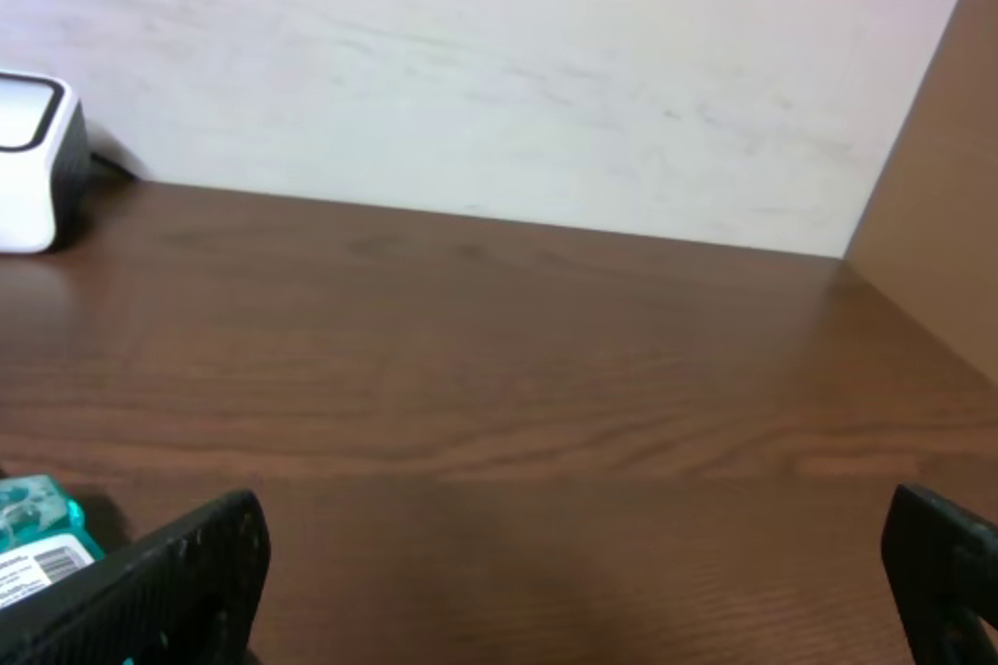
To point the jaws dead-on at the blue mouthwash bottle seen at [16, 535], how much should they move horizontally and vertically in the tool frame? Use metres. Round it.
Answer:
left by 0.19; down by 0.08
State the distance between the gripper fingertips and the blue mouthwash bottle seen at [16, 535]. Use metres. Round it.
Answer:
0.22
